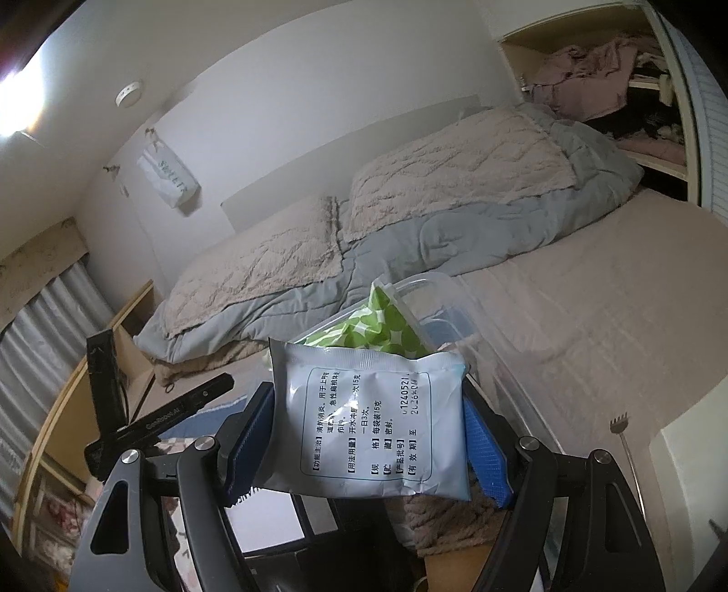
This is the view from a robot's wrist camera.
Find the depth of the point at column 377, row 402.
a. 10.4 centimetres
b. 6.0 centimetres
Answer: a
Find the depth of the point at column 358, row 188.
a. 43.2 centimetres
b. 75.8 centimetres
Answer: b
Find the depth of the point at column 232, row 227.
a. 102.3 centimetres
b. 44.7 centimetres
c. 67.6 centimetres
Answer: a
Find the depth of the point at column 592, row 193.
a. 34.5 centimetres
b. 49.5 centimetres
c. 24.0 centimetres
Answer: b
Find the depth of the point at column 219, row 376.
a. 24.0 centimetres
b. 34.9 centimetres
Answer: a
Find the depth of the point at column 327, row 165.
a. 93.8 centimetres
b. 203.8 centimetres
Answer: a
